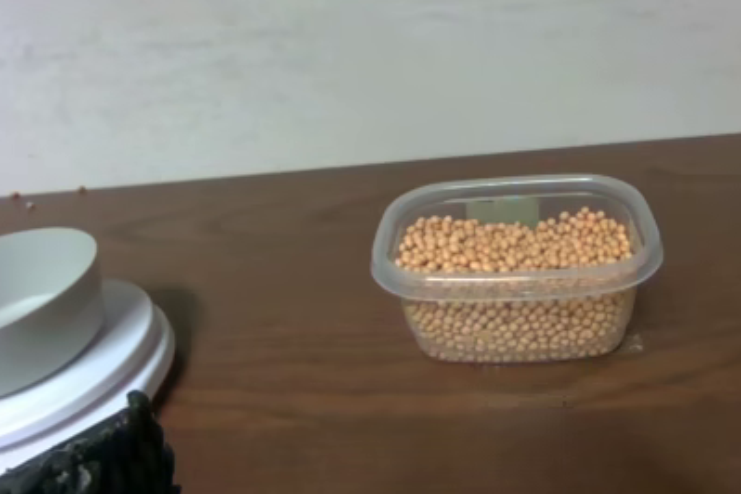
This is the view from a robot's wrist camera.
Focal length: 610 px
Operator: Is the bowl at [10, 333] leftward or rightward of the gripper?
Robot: left
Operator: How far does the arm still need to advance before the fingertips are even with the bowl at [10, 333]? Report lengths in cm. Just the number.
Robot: 17.2
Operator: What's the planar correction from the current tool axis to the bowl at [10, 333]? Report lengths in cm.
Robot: 21.7 left; 9.2 down
